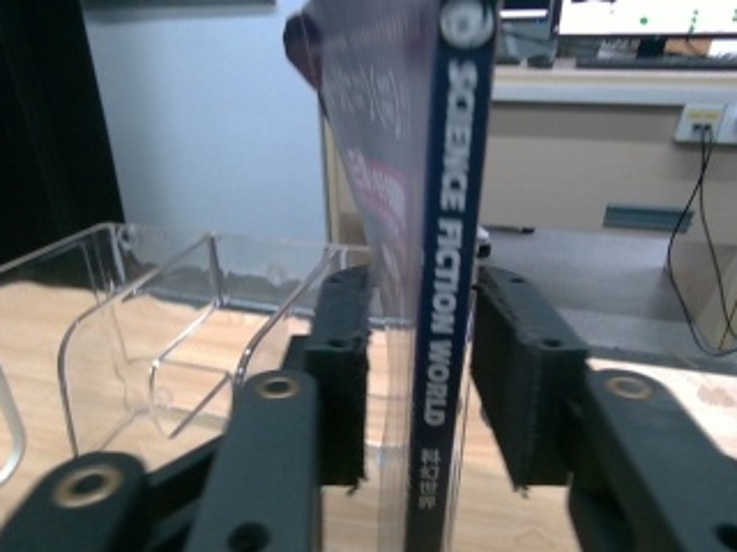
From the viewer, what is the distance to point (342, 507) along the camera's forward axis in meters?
0.293

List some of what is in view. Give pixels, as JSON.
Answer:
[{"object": "clear rack", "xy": [155, 334]}]

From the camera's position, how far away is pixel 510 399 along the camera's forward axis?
0.260 feet

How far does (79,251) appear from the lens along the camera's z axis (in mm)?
304

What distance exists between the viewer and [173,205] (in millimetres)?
1707

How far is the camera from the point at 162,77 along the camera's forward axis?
1511mm

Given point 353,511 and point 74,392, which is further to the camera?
point 353,511

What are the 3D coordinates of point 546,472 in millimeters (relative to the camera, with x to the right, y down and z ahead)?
(27, 30, 76)

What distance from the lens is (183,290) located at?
30.8 centimetres

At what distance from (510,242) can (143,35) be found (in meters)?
1.514

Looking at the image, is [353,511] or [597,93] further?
[597,93]

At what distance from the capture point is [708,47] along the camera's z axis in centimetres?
149.1

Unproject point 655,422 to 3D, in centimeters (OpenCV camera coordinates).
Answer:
(3.5, 1.8, 6.1)

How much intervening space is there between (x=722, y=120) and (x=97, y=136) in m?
1.635

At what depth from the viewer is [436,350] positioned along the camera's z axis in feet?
0.233

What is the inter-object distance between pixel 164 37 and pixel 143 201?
0.540 m

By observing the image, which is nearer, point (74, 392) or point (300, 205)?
point (74, 392)

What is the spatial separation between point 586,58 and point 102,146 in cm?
143.6
